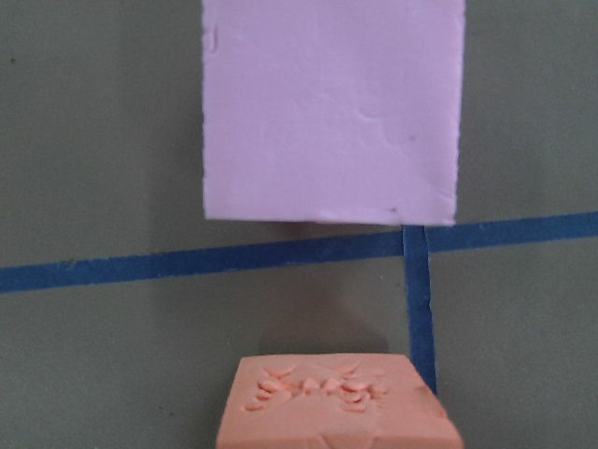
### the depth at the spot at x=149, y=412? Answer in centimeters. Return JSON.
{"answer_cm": 17.2}

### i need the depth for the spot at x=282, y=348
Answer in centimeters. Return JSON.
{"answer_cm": 17.1}

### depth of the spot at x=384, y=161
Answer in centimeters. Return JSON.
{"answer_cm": 10.5}

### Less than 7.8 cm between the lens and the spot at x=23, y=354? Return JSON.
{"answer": false}

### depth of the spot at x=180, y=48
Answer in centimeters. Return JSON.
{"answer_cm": 15.8}

